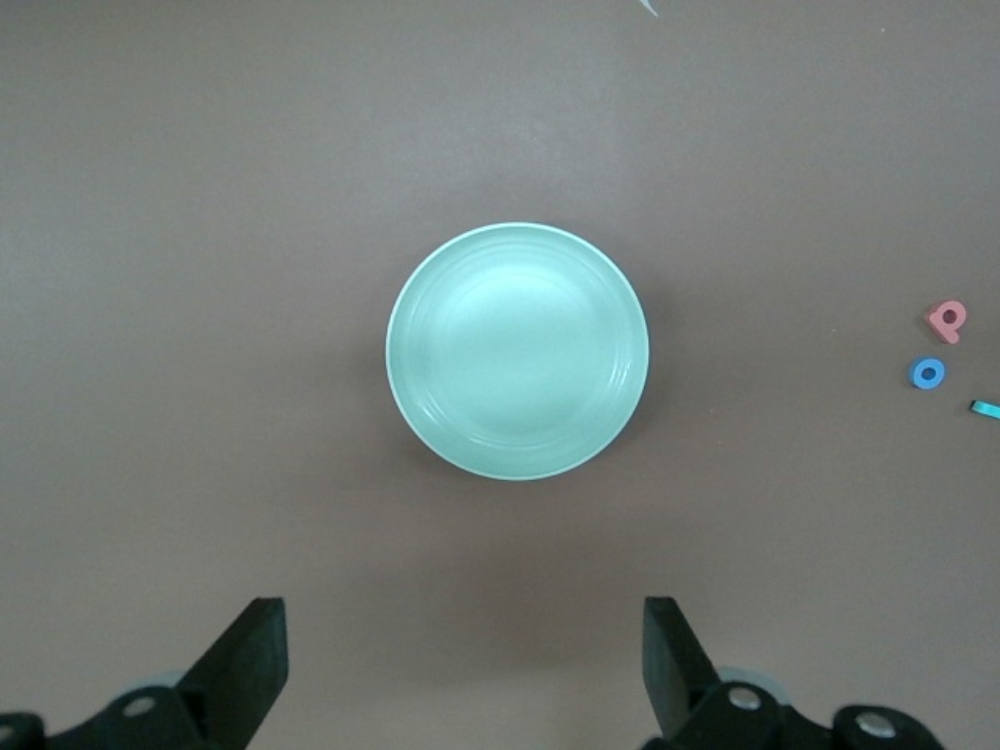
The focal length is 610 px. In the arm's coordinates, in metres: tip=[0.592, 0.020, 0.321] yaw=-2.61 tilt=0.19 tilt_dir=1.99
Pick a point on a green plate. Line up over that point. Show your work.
Green plate: at (517, 352)
Going straight down, the gripper lands at: (499, 348)
Error right in the picture ≈ 0.015 m
Error up in the picture ≈ -0.003 m
Picture right, in the arm's axes = (cos(yaw), sin(yaw)) = (cos(-2.61), sin(-2.61)) = (-0.862, -0.507)
Picture up, in the arm's axes = (-sin(yaw), cos(yaw)) = (0.507, -0.862)
Move = error right × picture right + error up × picture up = 0.015 × (-0.862, -0.507) + (-0.003) × (0.507, -0.862) = (-0.014, -0.005) m
New position = tip + move = (0.592, 0.020) + (-0.014, -0.005) = (0.578, 0.015) m
Distance to move = √((-0.014)² + (-0.005)²) = 0.015 m
Lined up before the move (within 0.02 m)? 0.015 < 0.02, so yes
